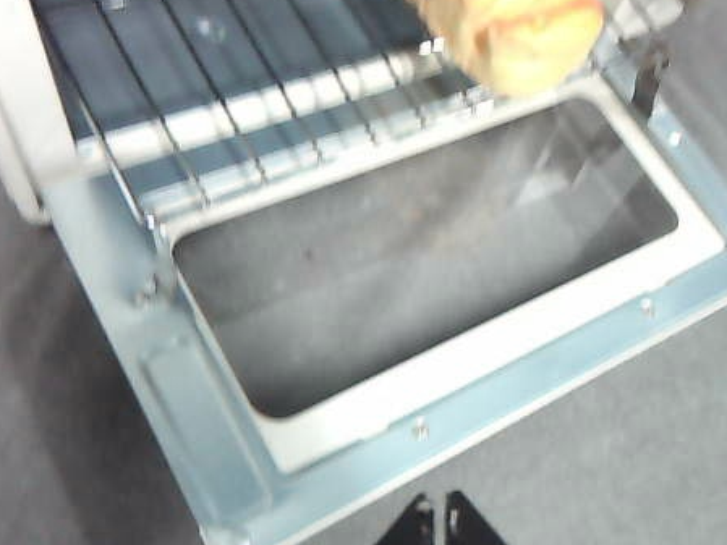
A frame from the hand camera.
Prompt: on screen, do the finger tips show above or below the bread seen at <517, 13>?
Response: below

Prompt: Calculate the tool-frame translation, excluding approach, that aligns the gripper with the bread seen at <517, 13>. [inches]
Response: 1.1 inches to the right, then 3.5 inches up

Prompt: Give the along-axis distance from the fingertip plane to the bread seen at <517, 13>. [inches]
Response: approximately 7.4 inches

